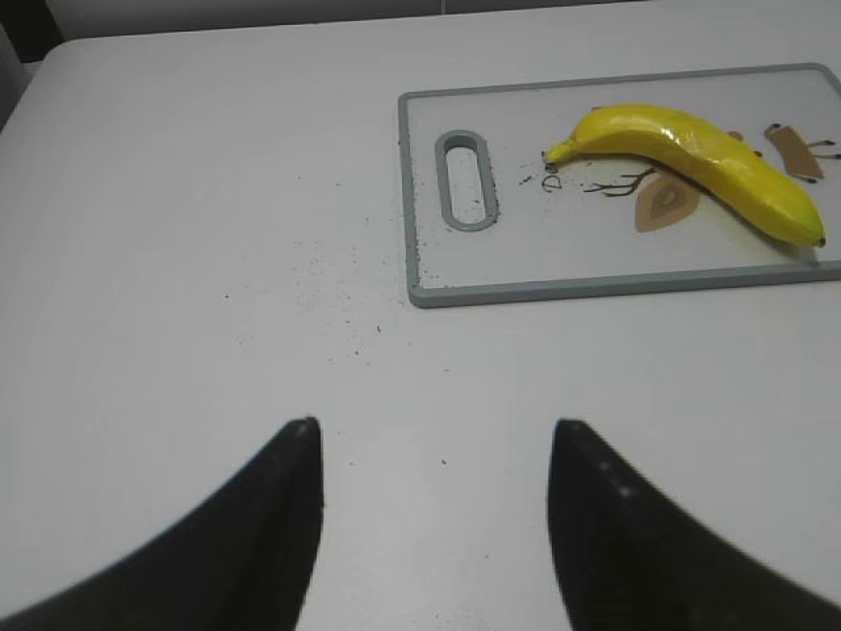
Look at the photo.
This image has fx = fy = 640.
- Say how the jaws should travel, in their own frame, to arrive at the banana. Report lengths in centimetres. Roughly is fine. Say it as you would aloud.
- right by eighteen centimetres, up by one centimetre, forward by thirty-four centimetres
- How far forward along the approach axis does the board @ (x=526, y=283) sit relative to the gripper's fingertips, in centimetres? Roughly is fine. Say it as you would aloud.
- twenty-nine centimetres
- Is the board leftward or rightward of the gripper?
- right
